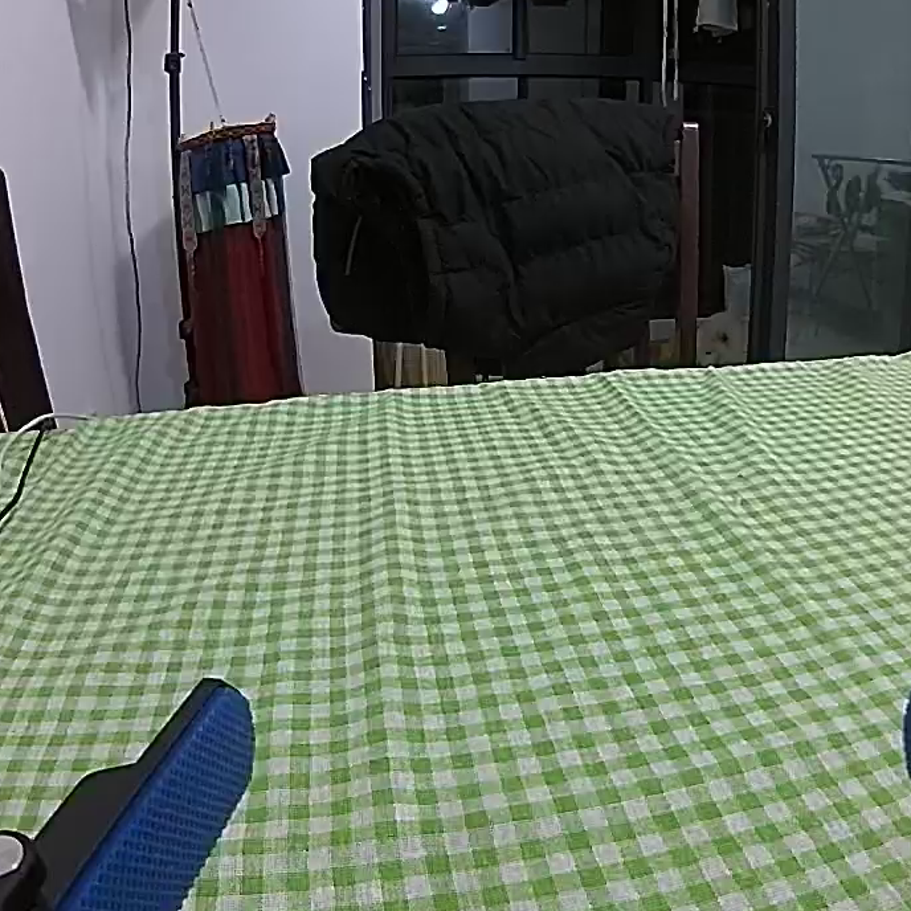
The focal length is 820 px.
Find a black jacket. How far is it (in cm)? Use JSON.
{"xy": [506, 242], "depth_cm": 99.5}
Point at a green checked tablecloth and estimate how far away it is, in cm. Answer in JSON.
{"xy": [585, 521], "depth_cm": 41.1}
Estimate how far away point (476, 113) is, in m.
1.016
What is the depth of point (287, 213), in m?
1.596
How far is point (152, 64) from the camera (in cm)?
135.7
